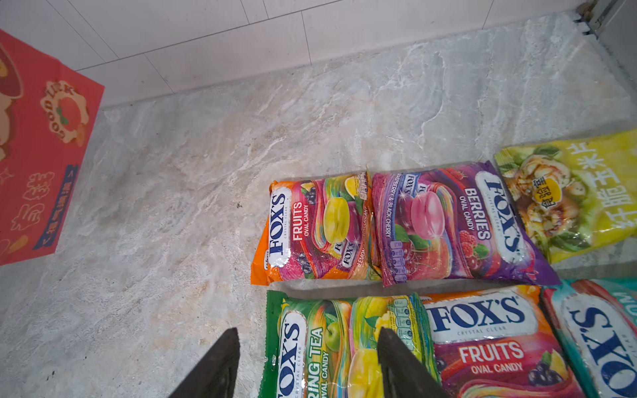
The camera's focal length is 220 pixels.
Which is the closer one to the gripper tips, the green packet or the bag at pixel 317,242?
Comparing the green packet with the bag at pixel 317,242, the fingertips are nearer to the green packet.
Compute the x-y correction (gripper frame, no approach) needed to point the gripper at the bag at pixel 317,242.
The in-plane displacement from the gripper axis to the bag at pixel 317,242 amounts to 14 mm to the right and 55 mm down.
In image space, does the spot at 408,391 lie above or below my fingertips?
The spot at 408,391 appears below the fingertips in the picture.
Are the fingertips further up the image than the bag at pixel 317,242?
No.
